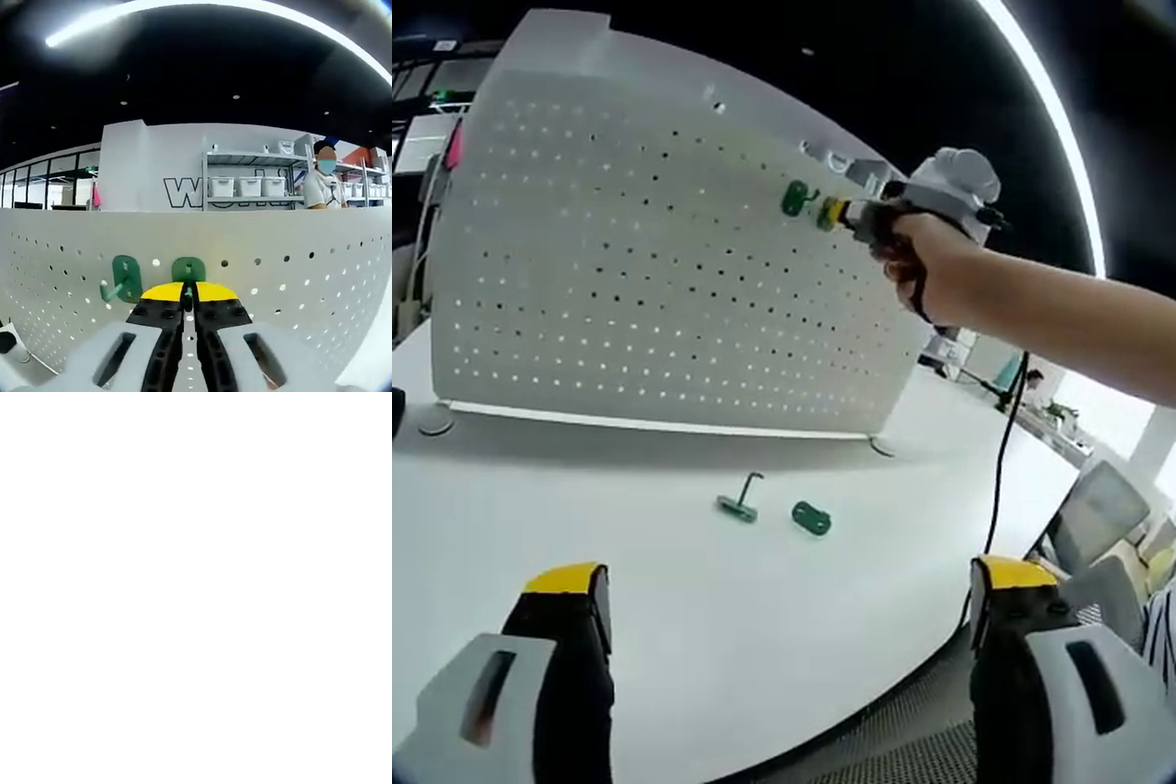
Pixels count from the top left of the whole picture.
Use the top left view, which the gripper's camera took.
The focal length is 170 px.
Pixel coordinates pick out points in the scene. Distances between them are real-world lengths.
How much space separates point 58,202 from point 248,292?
14.695 feet

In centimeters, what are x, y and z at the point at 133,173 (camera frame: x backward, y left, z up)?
(-251.0, 95.3, 34.9)

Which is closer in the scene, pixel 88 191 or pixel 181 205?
pixel 181 205

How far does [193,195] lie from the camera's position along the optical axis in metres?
2.599

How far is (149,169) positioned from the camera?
260.9 centimetres

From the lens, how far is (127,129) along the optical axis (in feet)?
8.567

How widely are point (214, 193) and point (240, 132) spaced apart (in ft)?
4.286

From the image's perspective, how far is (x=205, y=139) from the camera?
216.5cm

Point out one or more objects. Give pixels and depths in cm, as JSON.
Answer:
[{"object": "green plastic hook assembly", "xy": [189, 270], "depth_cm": 11.7}]

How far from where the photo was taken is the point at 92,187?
2294 millimetres

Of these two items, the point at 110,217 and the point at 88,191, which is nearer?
the point at 110,217

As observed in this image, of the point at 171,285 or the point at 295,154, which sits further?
the point at 295,154

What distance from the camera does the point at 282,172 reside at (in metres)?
2.614

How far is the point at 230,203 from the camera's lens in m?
2.476

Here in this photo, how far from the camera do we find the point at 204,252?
0.398 feet

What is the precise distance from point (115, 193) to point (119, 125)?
1222 millimetres

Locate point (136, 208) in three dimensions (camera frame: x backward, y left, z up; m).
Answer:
(-2.442, 0.873, -0.185)

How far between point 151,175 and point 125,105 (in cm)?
126.8
